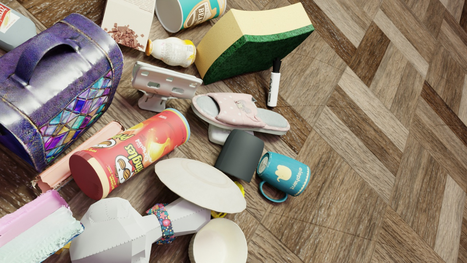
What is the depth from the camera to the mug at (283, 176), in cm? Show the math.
Edge pixels: (256, 172), (310, 172)
Real span across the line of sight ≈ 12.8 cm
Apparent span = 310 − 256 = 54 px
Focal length ≈ 330 px
Distance from the camera = focal length × real span ÷ apparent span = 330 × 12.8 ÷ 54 = 78.2 cm
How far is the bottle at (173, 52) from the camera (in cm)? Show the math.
Edge pixels: (146, 46), (195, 55)
Real span across the line of sight ≈ 11.3 cm
Apparent span = √((195 − 146)² + (55 − 46)²) = 50 px
Distance from the camera = focal length × real span ÷ apparent span = 330 × 11.3 ÷ 50 = 74.6 cm
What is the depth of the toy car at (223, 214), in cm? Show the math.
Edge pixels: (240, 183), (213, 218)
Real span across the line of sight ≈ 9.5 cm
Apparent span = √((240 − 213)² + (218 − 183)²) = 44 px
Distance from the camera = focal length × real span ÷ apparent span = 330 × 9.5 ÷ 44 = 71.2 cm
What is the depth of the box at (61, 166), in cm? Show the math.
Edge pixels: (35, 189), (122, 125)
Real span across the line of sight ≈ 19.4 cm
Apparent span = √((122 − 35)² + (189 − 125)²) = 108 px
Distance from the camera = focal length × real span ÷ apparent span = 330 × 19.4 ÷ 108 = 59.3 cm
